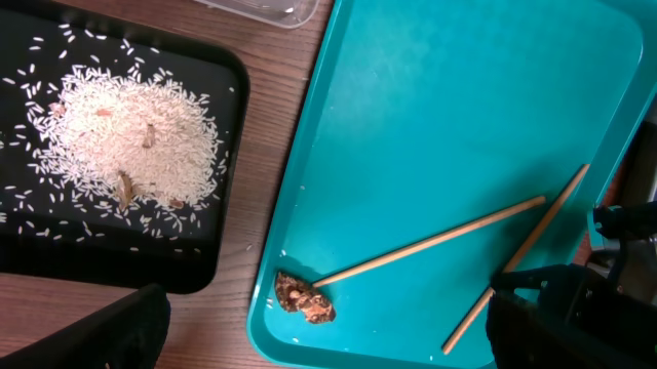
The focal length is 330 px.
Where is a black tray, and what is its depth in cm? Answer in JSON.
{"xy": [175, 264], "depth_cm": 28.4}
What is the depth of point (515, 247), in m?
0.340
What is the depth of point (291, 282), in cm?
30.2
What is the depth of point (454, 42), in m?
0.278
